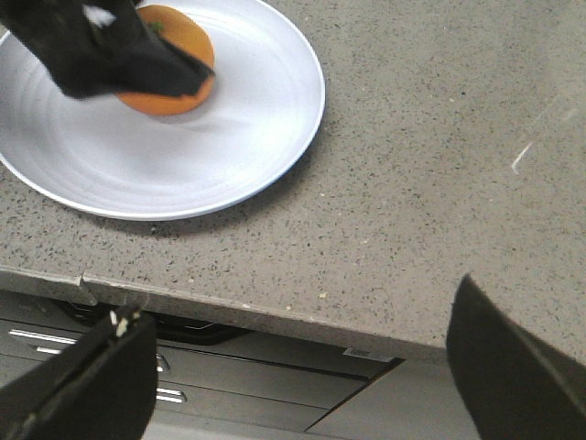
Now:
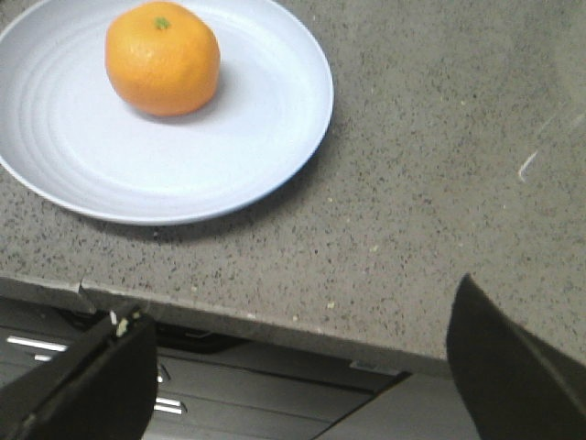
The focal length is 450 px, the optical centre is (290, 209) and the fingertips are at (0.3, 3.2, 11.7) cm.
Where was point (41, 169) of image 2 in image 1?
[42, 167]
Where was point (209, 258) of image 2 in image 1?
[205, 252]
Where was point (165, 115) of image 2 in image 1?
[161, 114]
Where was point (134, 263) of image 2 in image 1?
[133, 257]
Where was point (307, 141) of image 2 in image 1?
[300, 138]
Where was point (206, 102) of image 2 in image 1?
[201, 101]
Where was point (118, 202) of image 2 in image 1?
[117, 198]
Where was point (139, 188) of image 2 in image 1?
[137, 185]
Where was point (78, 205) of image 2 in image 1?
[78, 202]
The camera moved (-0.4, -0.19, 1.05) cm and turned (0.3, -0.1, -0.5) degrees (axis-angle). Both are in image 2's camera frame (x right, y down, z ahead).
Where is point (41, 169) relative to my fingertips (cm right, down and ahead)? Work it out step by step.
Match in image 1: (42, 167)
Lens distortion: small
Corrected for the turn = (42, 167) rotated by (-0.3, 0.1, 0.5) degrees = (44, 167)
Disparity in x = 44 − 41 = 3 px, too small to triangulate
Depth by eye ≈ 27.6 cm
Right of the camera ≈ -15.1 cm
Down from the camera ≈ -2.4 cm
Offset = (right, down, depth) − fingertips = (-15.1, -2.4, 27.6) − (0.3, 3.2, 11.7) = (-15.4, -5.6, 15.9) cm
Between the fingers? no
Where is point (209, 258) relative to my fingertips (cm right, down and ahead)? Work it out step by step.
Match in image 1: (205, 252)
Lens distortion: small
Corrected for the turn = (205, 252) rotated by (-0.3, 0.1, 0.5) degrees = (205, 254)
Disparity in x = 205 − 209 = -4 px, too small to triangulate
Depth by eye ≈ 27.0 cm
Right of the camera = (x − centre x) × depth ÷ focal length = (209 − 290) × 27.0 ÷ 450 = -4.9 cm
Down from the camera = (y − centre y) × depth ÷ focal length = (258 − 209) × 27.0 ÷ 450 = 2.9 cm
Offset = (right, down, depth) − fingertips = (-4.9, 2.9, 27.0) − (0.3, 3.2, 11.7) = (-5.2, -0.3, 15.3) cm
Between the fingers? no
